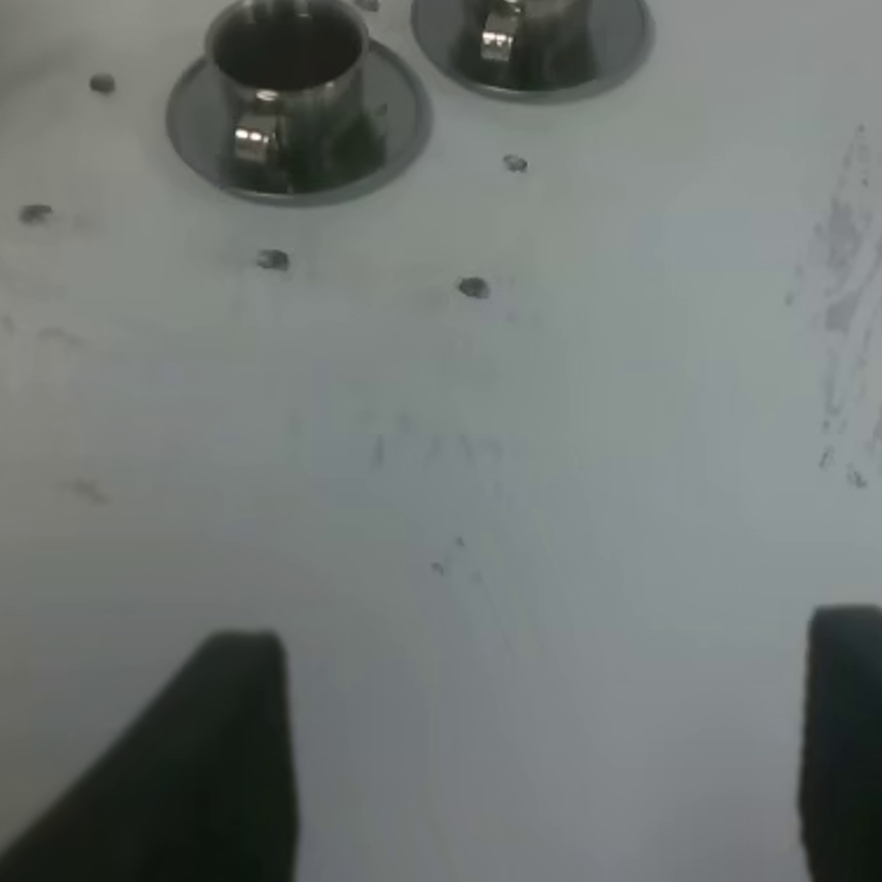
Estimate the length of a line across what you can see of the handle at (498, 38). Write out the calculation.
Actual span ≈ 2.1 cm
Edge pixels: (492, 62), (506, 8)
Span in pixels = √((506 − 492)² + (62 − 8)²) = 56 px
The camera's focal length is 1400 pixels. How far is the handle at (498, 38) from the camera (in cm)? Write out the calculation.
Depth = focal length × actual span ÷ span in pixels = 1400 × 2.1 ÷ 56 = 52.5 cm
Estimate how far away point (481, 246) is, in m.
0.487
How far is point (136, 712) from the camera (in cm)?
37.5
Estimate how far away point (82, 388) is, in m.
0.445
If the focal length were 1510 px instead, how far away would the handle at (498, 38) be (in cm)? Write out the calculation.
Depth = focal length × actual span ÷ span in pixels = 1510 × 2.1 ÷ 56 = 56.6 cm
